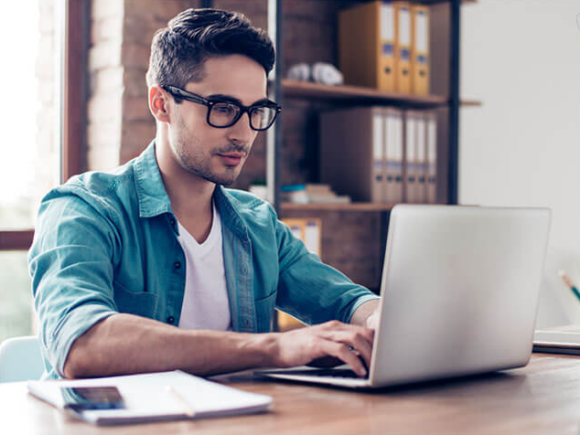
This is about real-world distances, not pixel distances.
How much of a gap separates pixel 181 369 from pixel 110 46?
6.64 feet

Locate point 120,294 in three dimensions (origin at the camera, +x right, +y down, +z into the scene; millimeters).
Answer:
(-321, 146, 1352)

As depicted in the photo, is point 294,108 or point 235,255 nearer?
point 235,255

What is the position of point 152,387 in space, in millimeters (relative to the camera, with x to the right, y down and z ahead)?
(-176, 217, 912)

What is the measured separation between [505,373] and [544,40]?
3.19 meters

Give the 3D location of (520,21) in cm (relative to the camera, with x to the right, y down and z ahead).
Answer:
(125, -106, 388)

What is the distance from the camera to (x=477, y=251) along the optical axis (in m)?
1.00

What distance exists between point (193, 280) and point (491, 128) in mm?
2759

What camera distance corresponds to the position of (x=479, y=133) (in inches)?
150

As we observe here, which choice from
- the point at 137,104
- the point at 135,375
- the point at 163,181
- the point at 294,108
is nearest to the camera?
the point at 135,375

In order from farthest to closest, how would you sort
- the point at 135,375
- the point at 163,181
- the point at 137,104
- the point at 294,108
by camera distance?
the point at 294,108 > the point at 137,104 > the point at 163,181 > the point at 135,375

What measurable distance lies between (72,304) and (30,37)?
77.2 inches

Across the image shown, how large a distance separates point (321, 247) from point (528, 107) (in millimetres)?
1434

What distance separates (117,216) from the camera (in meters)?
1.35

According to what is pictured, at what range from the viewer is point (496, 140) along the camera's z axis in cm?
383

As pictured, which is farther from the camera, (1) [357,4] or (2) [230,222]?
(1) [357,4]

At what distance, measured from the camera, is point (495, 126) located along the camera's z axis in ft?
12.6

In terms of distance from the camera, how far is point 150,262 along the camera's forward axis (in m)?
1.38

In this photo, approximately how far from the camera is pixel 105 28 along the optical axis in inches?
110

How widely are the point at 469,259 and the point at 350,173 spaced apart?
7.25 ft

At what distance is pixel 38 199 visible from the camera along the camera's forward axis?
109 inches

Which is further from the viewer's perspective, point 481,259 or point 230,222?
point 230,222

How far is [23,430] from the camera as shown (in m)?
0.76
